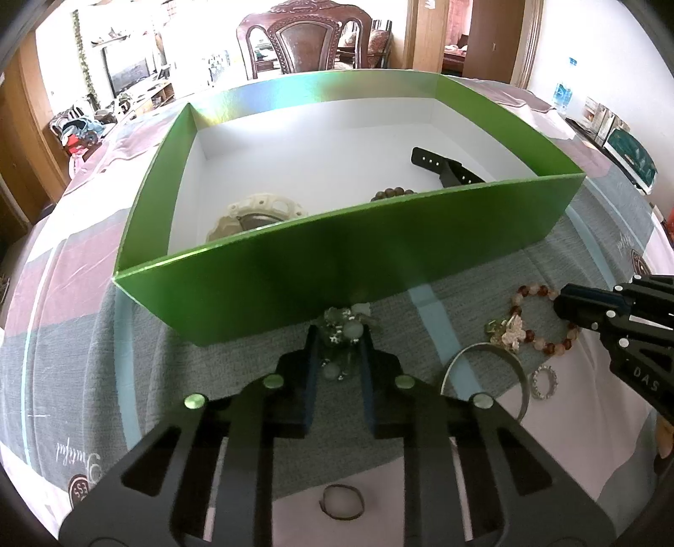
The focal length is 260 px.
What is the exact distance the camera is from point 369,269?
111 millimetres

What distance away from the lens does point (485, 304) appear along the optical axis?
0.139m

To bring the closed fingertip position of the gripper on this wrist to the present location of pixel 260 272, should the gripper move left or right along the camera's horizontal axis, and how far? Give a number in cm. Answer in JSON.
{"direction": "left", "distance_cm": 2.7}

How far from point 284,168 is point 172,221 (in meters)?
0.116

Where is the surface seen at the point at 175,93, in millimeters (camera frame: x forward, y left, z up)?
(3047, 2802, 3016)

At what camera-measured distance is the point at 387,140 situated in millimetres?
242

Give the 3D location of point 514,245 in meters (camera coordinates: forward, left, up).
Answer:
(0.151, -0.125, 0.016)

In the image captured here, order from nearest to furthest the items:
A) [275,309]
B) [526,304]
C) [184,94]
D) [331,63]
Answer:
[275,309] < [526,304] < [331,63] < [184,94]

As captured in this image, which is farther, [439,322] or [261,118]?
[261,118]

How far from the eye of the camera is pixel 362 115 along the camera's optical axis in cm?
24.6

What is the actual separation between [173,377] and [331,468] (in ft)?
0.305

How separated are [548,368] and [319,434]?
13.9cm

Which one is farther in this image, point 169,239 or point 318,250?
point 169,239

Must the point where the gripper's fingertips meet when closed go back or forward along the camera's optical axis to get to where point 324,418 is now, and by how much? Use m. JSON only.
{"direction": "back", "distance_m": 0.024}

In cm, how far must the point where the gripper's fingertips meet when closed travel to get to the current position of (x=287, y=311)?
2.9

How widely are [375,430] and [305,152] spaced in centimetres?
23.1

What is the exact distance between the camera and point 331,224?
0.266 ft

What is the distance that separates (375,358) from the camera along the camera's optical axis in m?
0.092

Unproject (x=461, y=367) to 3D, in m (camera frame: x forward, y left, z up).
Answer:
(0.119, -0.066, -0.052)

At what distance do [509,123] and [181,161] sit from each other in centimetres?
27.4

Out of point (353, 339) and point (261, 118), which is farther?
point (261, 118)

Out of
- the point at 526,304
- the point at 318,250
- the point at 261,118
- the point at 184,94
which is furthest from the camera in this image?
the point at 184,94

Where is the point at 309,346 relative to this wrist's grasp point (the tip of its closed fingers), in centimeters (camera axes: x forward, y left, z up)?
(-3.0, 1.1, 0.3)

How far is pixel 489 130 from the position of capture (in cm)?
19.4

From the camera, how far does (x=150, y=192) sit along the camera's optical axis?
10.3 cm

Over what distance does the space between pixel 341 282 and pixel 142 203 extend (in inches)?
4.02

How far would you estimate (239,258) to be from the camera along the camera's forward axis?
0.080 metres
